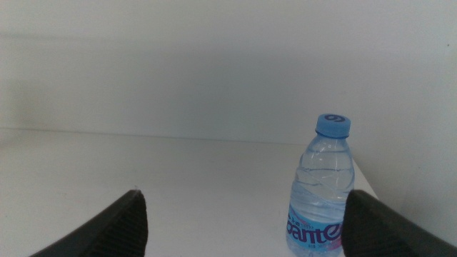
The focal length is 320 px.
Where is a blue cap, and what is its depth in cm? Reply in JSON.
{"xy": [333, 124], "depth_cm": 30.9}
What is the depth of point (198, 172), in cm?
53.3
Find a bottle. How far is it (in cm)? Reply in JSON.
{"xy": [323, 185], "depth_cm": 32.5}
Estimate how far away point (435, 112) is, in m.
0.586
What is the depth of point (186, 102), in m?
0.629
